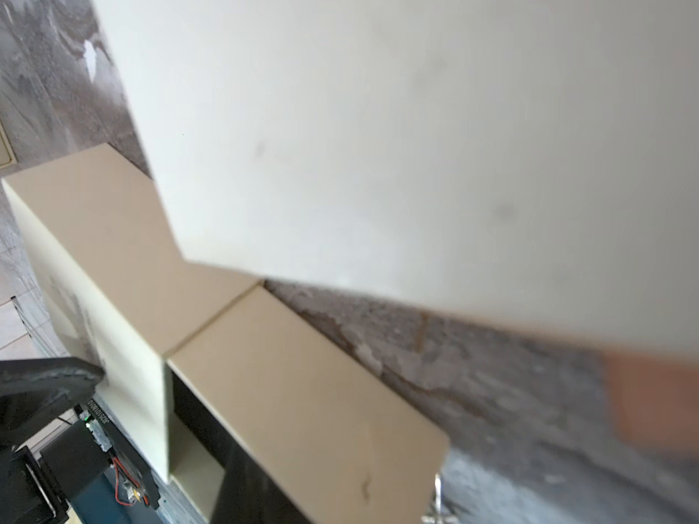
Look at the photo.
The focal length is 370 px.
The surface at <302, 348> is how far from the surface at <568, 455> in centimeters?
5.1 cm or so.
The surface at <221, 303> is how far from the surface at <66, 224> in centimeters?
5.0 cm or so.
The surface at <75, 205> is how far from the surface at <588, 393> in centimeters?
12.2 cm or so.
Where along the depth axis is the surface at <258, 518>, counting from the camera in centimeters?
It's about 6.8 cm away.
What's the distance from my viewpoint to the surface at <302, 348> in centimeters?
Close to 8.9 cm.
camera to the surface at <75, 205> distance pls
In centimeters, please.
I'd say 9.3 cm.
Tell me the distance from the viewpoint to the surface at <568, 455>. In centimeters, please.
About 7.8 cm.
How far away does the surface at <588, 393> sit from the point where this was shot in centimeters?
Somewhere near 7.0 cm.
